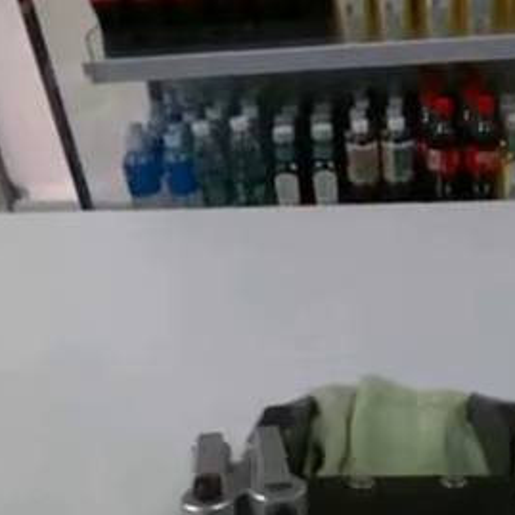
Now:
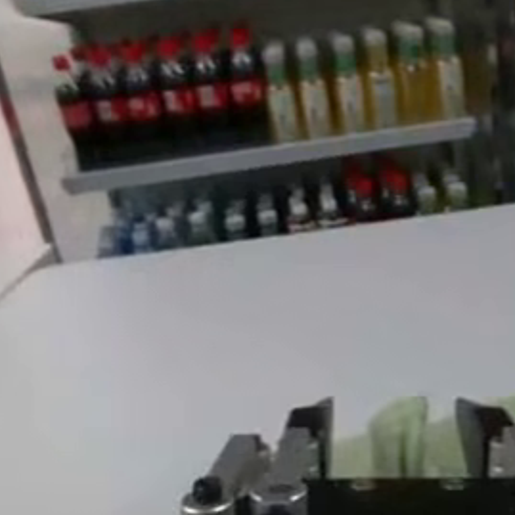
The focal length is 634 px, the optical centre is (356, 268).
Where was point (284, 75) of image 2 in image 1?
out of view
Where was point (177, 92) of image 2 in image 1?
out of view
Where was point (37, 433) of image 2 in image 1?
out of view
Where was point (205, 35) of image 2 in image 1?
out of view
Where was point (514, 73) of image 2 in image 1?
out of view
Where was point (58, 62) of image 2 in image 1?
out of view
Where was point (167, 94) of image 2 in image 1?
out of view
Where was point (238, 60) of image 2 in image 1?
out of view
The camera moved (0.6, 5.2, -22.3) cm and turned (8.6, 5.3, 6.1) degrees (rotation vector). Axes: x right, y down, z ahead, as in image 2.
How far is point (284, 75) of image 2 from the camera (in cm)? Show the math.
Same point in image 1: out of view, so can't triangulate
Depth by eye ~ 132.8 cm
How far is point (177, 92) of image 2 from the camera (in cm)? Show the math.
Same point in image 1: out of view, so can't triangulate
Depth by eye ~ 131.3 cm
